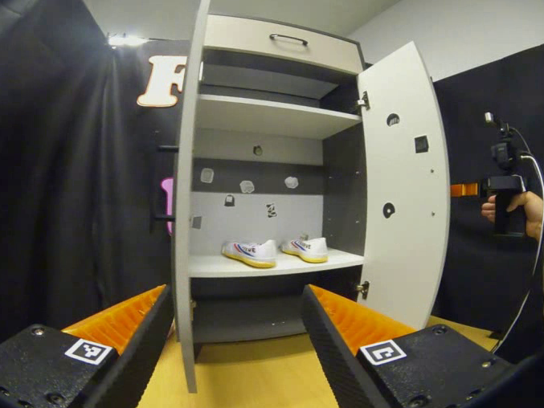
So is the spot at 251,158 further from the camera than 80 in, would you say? no
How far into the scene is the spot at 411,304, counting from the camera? Depth: 46.5 cm.
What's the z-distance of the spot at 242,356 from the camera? 58.5 cm.
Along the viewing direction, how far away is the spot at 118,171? The spot at 118,171 sits about 88.2 cm away.
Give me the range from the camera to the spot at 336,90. Maybe 78.8 cm.
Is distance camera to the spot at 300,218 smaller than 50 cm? no
